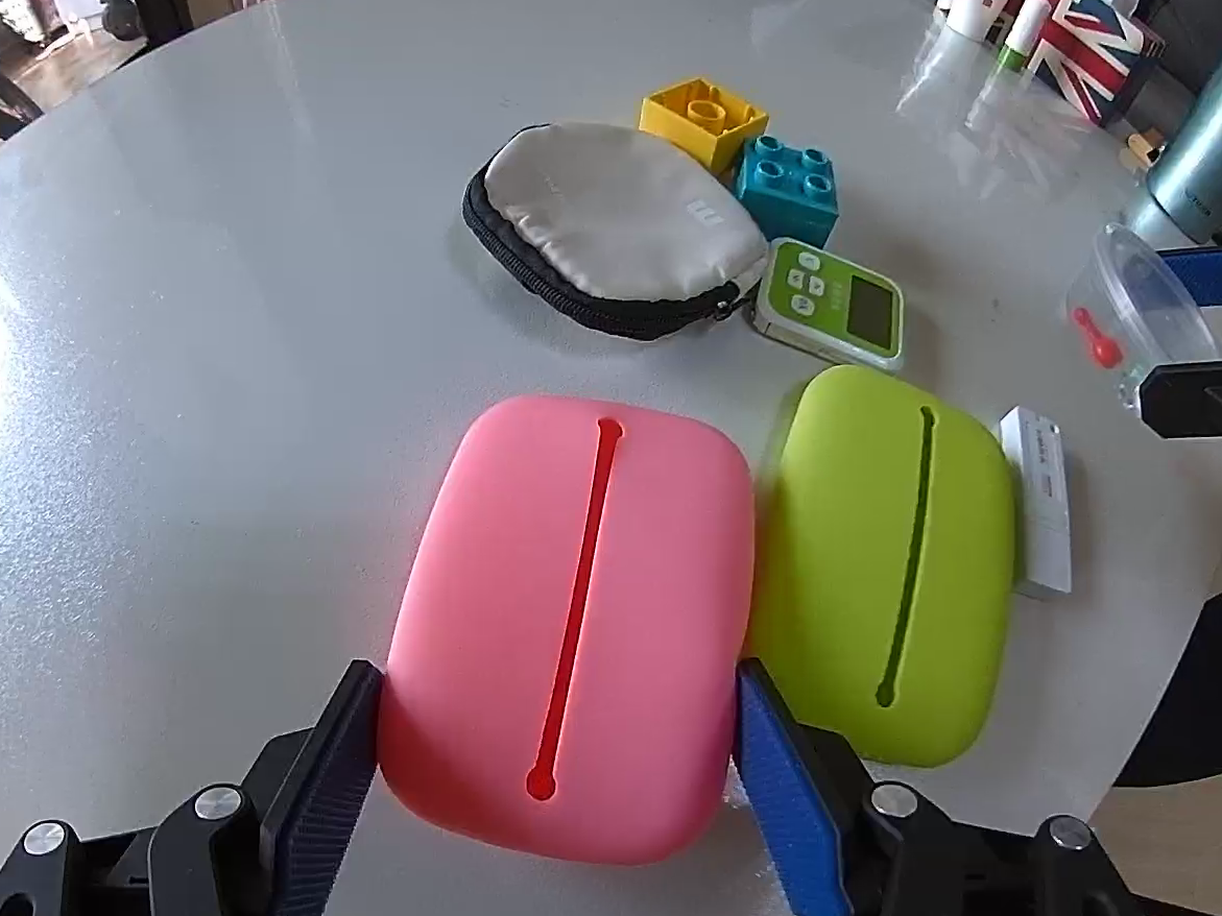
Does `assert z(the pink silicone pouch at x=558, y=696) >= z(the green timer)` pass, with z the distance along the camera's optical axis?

no

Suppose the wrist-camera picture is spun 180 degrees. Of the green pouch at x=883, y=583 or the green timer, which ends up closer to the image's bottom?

the green timer

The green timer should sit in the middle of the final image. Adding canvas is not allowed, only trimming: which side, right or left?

left

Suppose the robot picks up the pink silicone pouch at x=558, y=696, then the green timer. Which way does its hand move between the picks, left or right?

right

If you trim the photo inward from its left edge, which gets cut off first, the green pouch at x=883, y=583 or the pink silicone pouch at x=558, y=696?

the pink silicone pouch

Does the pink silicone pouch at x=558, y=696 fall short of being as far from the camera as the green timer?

yes

